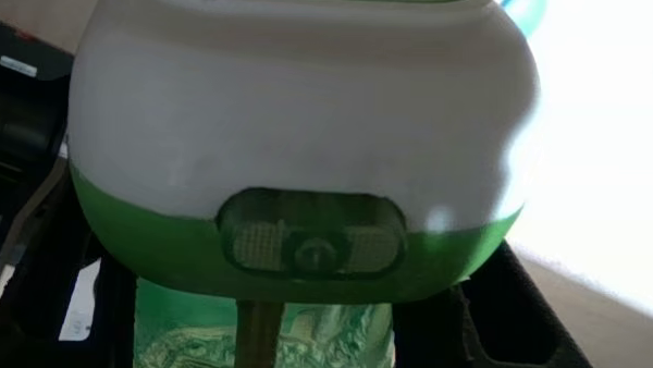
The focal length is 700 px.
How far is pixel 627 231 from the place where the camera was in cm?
27.0

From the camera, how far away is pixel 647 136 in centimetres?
25.0

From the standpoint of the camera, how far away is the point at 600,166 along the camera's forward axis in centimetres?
25.5

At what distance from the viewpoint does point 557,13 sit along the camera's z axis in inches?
8.76

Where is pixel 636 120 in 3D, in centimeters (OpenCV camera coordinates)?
(9.9, -2.1, 24.7)

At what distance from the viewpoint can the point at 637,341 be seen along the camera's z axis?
126.4 cm

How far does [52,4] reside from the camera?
0.22 meters

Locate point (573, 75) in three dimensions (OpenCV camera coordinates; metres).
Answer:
(0.076, -0.035, 0.236)

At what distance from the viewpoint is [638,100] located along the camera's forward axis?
0.798 ft

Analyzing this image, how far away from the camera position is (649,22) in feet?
0.76

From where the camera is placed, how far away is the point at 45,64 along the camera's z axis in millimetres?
731
